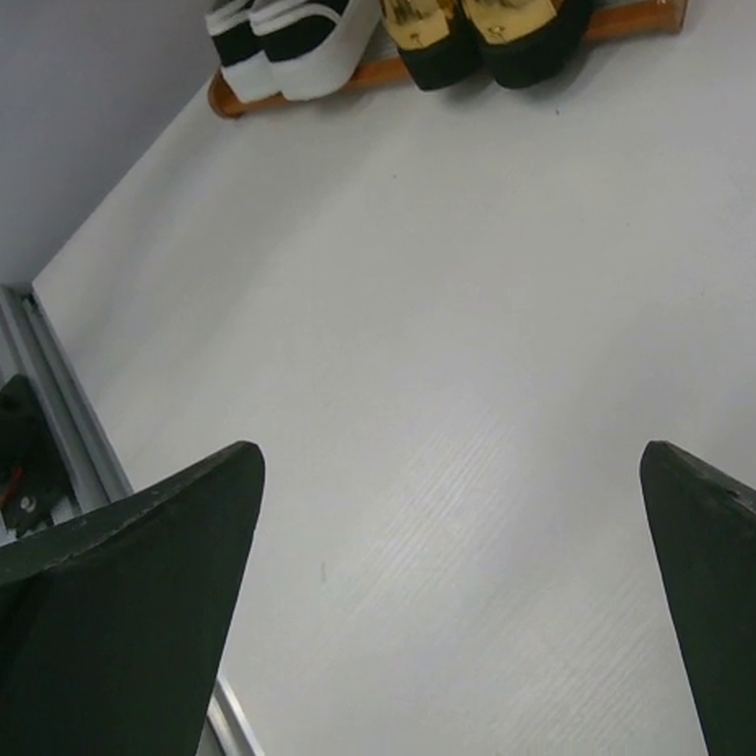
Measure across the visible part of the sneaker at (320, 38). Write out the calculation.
Physical span ≈ 9.9 cm
Opposite edges: (259, 38), (369, 38)
Span in the image = 369 - 259 = 110 px
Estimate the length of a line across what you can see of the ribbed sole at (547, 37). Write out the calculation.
Physical span ≈ 8.7 cm
Opposite edges: (491, 74), (592, 9)
Span in the image = √((592 - 491)² + (74 - 9)²) = 120 px
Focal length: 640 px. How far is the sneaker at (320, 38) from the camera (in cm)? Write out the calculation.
Distance = focal length × physical span / span in the image = 640 × 9.9 / 110 = 57.6 cm
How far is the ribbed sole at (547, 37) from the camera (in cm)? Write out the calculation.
Distance = focal length × physical span / span in the image = 640 × 8.7 / 120 = 46.4 cm
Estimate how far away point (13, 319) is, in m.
0.738
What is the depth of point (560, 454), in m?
0.370
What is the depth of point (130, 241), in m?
0.703
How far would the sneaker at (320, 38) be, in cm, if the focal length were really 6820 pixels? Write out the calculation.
Distance = focal length × physical span / span in the image = 6820 × 9.9 / 110 = 613.8 cm
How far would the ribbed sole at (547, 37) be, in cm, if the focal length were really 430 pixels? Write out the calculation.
Distance = focal length × physical span / span in the image = 430 × 8.7 / 120 = 31.2 cm
